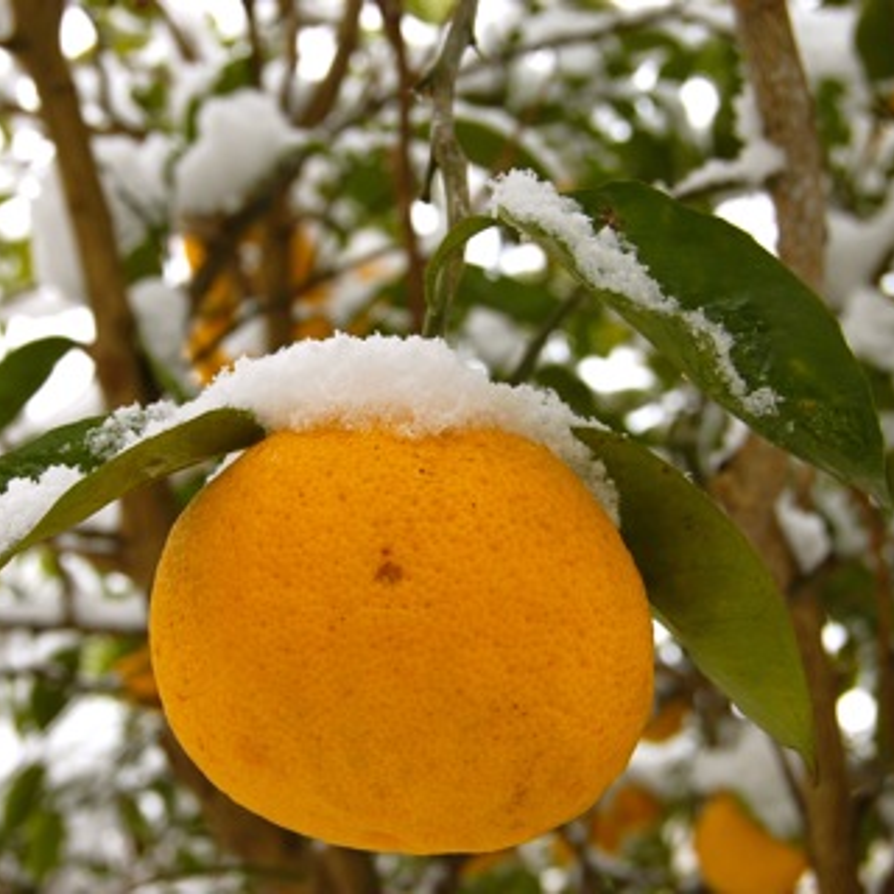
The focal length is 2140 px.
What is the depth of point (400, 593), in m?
0.31
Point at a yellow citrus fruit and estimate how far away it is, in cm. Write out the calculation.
Position in the image: (403, 641)
Endpoints: (157, 596), (649, 680)
Size in pixels = sqrt((649 - 157)^2 + (680 - 596)^2) = 499 px
Real size ≈ 7.4 cm
Depth = focal length * real size / size in pixels = 2140 * 7.4 / 499 = 31.7 cm
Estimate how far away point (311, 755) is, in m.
0.31
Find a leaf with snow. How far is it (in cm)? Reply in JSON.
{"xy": [26, 512], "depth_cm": 31.6}
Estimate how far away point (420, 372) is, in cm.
33.3
